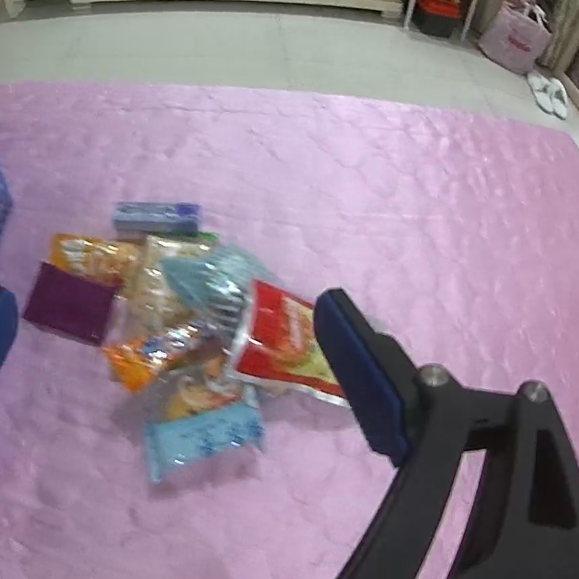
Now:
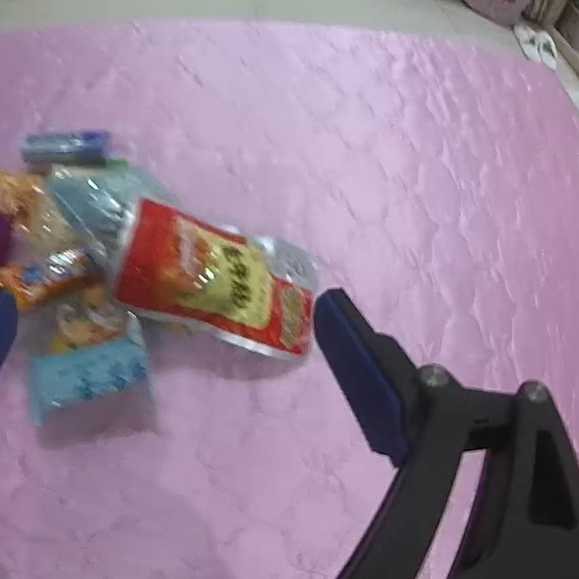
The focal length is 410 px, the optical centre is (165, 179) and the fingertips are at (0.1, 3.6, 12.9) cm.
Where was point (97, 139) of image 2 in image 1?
[191, 213]
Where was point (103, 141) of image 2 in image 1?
[196, 215]
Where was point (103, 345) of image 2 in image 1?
[221, 410]
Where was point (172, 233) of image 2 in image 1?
[283, 312]
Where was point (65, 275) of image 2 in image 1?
[183, 348]
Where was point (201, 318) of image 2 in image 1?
[305, 383]
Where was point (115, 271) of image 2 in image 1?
[237, 347]
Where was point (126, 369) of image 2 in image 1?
[243, 429]
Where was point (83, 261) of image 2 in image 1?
[198, 335]
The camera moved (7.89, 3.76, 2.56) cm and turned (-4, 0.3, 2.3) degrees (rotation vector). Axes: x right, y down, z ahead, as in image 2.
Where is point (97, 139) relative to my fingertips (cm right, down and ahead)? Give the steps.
In image 1: (191, 213)
Lens distortion: small
Corrected for the turn = (191, 213) rotated by (4, -0.3, -2.3) degrees = (190, 183)
Parallax in x = 190 - 97 = 93 px
Pixels from centre = 190 - 165 = 25 px
Depth = (focal length * move right - pixels from centre * move ahead) / parallax = (410 * 7.89 - 25 * 2.56) / 93 = (3234.9 - 64) / 93 = 3170.9 / 93 = 34.1 cm
Right of the camera ≈ -5.8 cm
Down from the camera ≈ -3.4 cm
From the fingertips = (right, down, depth) - fingertips = (-5.8, -3.4, 34.1) - (0.1, 3.6, 12.9) = (-5.9, -7.0, 21.2) cm
Between the fingers? no
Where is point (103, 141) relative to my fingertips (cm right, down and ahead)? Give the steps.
In image 1: (196, 215)
Lens distortion: small
Corrected for the turn = (196, 215) rotated by (4, -0.3, -2.3) degrees = (195, 185)
Parallax in x = 195 - 103 = 92 px
Pixels from centre = 195 - 165 = 30 px
Depth = (focal length * move right - pixels from centre * move ahead) / parallax = (410 * 7.89 - 30 * 2.56) / 92 = (3234.9 - 76.8) / 92 = 3158.1 / 92 = 34.3 cm
Right of the camera = (x - centre x) * depth / focal length = (103 - 165) * 34.3 / 410 = -5.2 cm
Down from the camera = (y - centre y) * depth / focal length = (141 - 179) * 34.3 / 410 = -3.2 cm
From the fingertips = (right, down, depth) - fingertips = (-5.2, -3.2, 34.3) - (0.1, 3.6, 12.9) = (-5.3, -6.8, 21.4) cm
Between the fingers? no
